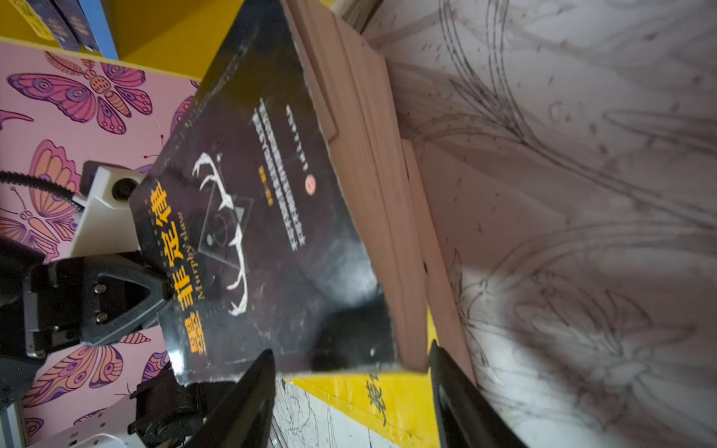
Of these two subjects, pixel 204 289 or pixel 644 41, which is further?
pixel 204 289

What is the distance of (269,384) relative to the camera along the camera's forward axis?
0.09 m

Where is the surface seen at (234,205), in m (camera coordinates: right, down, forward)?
(-0.064, -0.009, 0.130)

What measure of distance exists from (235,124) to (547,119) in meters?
0.13

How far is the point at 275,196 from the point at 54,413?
87.5 centimetres

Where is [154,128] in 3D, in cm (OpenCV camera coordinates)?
(-47.5, -20.8, 57.7)

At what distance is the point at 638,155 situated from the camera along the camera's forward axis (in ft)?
0.24

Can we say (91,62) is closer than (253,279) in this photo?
No

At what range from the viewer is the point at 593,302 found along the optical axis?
8.2cm

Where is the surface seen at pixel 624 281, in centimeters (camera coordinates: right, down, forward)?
(7.6, 1.5, 7.7)

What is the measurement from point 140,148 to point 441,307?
728 mm

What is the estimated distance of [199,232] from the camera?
0.513 feet

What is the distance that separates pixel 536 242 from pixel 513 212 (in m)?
0.01

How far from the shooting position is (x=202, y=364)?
17.5 cm

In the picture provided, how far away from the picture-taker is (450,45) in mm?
111

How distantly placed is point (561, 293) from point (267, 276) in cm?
11.5

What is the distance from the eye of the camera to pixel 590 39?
0.254 ft

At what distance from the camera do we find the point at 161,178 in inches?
6.93

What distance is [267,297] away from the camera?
0.12 meters

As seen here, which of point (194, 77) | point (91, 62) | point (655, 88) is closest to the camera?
point (655, 88)

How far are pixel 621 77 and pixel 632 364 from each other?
7.6 cm

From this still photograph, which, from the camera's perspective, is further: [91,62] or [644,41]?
[91,62]

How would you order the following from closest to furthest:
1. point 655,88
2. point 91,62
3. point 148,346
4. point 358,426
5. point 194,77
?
point 655,88 < point 358,426 < point 194,77 < point 91,62 < point 148,346
